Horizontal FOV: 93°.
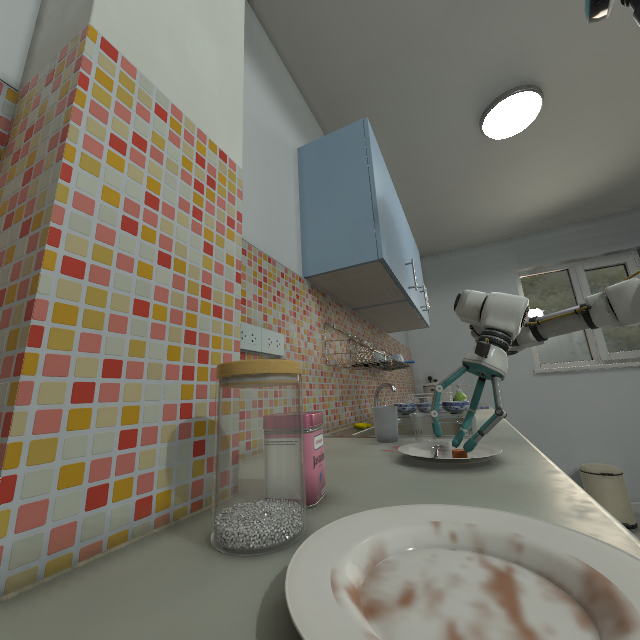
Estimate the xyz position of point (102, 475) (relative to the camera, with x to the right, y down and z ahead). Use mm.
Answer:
(-218, 156, 302)

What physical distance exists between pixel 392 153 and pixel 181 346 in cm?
194.7

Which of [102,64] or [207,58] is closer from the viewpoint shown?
[102,64]

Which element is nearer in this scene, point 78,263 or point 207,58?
point 78,263

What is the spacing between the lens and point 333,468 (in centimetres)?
59.5

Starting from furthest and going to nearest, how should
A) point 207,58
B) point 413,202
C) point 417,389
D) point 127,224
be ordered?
point 417,389 → point 413,202 → point 207,58 → point 127,224

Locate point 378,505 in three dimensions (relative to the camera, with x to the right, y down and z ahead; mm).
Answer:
(75, 237, 384)

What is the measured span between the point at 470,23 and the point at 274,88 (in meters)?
0.855

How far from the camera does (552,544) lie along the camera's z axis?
0.744ft

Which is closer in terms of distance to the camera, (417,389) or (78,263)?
(78,263)

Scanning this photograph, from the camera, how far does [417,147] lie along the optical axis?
6.094 ft

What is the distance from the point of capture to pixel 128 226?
36.8 cm

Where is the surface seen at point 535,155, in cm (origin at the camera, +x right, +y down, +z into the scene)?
(141.4, -107.9, 197.3)

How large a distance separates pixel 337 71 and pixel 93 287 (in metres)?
1.588

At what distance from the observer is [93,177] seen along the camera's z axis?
340mm

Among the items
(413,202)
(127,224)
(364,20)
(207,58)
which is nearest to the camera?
(127,224)

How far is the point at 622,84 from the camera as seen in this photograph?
1.532m

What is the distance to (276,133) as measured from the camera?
118.3cm

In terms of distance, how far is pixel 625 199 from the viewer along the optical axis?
98.52 inches

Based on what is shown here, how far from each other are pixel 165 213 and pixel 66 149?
119 mm

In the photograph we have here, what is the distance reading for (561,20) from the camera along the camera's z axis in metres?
1.249

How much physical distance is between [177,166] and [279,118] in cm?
97.6

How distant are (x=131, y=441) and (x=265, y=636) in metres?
0.238
